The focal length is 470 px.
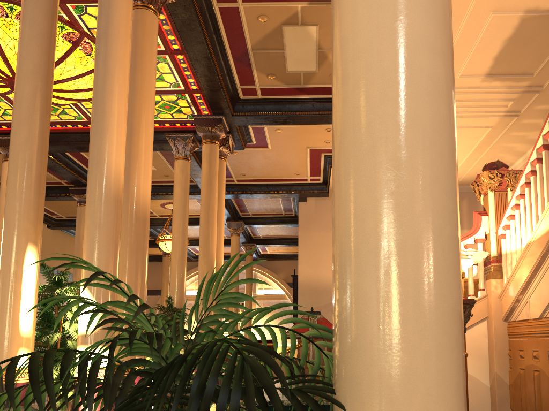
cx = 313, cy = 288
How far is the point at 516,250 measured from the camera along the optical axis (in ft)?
16.7

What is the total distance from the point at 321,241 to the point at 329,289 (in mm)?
1636

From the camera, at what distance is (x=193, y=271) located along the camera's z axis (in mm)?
26548

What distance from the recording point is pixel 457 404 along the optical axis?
1.14 metres

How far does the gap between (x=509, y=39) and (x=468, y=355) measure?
592cm

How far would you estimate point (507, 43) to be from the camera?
26.8 feet

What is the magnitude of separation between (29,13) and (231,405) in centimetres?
584

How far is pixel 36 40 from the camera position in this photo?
4.92 metres

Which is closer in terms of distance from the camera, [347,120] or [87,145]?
[347,120]

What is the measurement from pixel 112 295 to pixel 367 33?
413 cm

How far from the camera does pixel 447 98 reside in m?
1.24

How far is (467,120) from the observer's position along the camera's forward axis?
433 inches

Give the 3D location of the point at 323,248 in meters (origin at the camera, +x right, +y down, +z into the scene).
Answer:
(0.38, -1.35, 15.57)

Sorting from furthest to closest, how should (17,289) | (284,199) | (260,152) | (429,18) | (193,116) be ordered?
(284,199) > (260,152) > (193,116) > (17,289) > (429,18)

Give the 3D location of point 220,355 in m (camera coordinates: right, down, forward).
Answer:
(-0.20, 0.15, 1.02)

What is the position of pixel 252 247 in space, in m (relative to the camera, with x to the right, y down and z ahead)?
(-2.79, -1.94, 22.07)

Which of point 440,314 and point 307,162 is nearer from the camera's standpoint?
point 440,314

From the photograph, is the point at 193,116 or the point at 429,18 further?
the point at 193,116

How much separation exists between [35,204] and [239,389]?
4804 mm

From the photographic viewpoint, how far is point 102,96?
4.82m

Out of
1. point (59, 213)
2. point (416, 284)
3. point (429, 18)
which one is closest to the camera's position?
point (416, 284)

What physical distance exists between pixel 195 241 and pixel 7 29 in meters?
15.5

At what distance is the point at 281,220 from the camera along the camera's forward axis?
733 inches
